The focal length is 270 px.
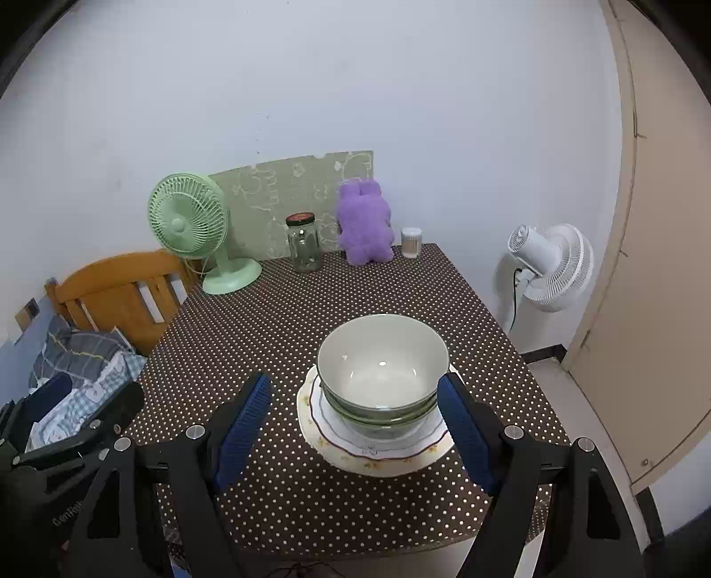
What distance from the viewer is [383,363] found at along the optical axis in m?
0.28

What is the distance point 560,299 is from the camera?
23.65 inches

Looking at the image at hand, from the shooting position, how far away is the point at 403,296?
0.56 m

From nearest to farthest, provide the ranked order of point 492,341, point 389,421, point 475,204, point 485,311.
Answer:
point 389,421, point 492,341, point 485,311, point 475,204

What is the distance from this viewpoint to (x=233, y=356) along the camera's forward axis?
44.7cm

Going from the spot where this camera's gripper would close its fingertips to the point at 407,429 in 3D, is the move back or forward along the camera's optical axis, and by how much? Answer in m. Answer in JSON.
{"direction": "forward", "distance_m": 0.106}

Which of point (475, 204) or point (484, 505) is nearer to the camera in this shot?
point (484, 505)

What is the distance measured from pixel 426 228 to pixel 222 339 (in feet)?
2.05

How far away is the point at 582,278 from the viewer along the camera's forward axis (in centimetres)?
54.4

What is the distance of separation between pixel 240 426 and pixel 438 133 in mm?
780

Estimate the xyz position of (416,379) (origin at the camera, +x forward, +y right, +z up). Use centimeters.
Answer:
(26.2, 6.3, -7.5)

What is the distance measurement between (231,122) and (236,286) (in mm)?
440

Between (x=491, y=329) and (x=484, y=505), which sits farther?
(x=491, y=329)

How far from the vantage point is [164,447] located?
63 millimetres

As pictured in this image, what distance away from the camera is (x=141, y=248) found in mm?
700

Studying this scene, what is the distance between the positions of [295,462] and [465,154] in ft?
2.66

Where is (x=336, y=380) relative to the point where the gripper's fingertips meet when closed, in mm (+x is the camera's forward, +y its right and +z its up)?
(125, -17, -36)

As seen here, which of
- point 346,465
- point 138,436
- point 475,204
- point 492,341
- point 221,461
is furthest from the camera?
point 475,204

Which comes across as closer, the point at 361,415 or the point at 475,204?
the point at 361,415

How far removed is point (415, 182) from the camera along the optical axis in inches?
27.29

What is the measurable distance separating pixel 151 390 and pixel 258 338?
23.6 centimetres

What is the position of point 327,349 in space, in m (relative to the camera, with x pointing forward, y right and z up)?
(0.268, -0.025, -0.045)

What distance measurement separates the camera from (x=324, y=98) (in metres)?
0.55

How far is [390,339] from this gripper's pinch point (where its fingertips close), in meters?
0.16

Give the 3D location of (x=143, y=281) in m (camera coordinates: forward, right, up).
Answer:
(0.749, -0.727, 0.077)

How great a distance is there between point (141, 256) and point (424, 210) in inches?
35.44

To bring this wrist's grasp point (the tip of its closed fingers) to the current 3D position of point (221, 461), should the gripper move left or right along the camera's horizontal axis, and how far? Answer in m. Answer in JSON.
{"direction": "left", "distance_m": 0.040}
